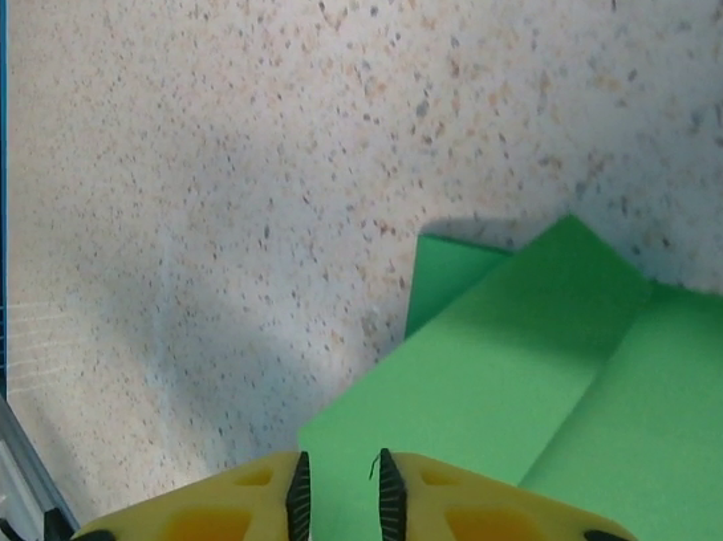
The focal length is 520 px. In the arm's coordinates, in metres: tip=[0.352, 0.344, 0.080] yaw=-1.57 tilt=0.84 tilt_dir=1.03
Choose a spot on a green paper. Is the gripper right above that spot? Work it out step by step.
Green paper: pixel (482, 387)
Going straight down, the gripper lands at: (508, 400)
Error right in the image ≈ -0.007 m
Error up in the image ≈ 0.003 m
Image right, in the arm's axes = (cos(yaw), sin(yaw)) = (cos(-1.57), sin(-1.57)) = (0.001, -1.000)
Image up, in the arm's axes = (-sin(yaw), cos(yaw)) = (1.000, 0.001)
Move = error right * image right + error up * image up = -0.007 * (0.001, -1.000) + 0.003 * (1.000, 0.001) = (0.003, 0.007) m
Goal = tip + move = (0.352, 0.344) + (0.003, 0.007) = (0.355, 0.351) m
Length of the move = sqrt(0.003^2 + 0.007^2) = 0.008 m
Lined up (within 0.02 m)? 0.008 < 0.02, so yes
